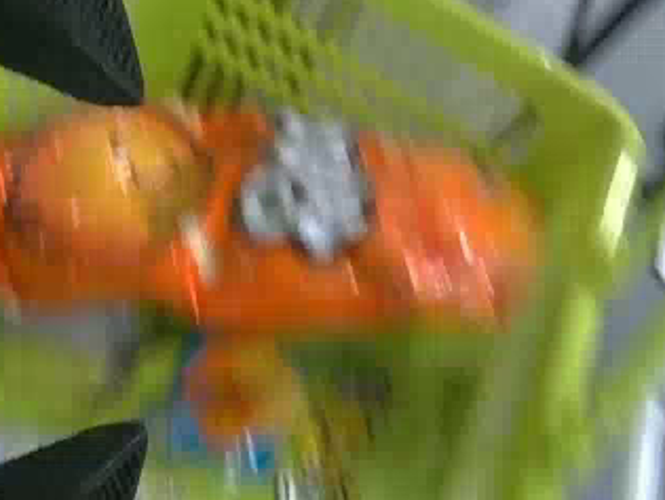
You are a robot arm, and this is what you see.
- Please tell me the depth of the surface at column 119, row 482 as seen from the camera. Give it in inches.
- Approx. 6.4 inches
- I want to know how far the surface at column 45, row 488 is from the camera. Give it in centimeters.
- Approx. 14.8 centimeters
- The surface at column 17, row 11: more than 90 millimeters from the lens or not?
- Yes
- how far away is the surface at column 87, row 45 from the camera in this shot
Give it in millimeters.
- Approx. 160 millimeters
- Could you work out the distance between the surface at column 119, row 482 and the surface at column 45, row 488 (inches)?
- Approx. 0.7 inches
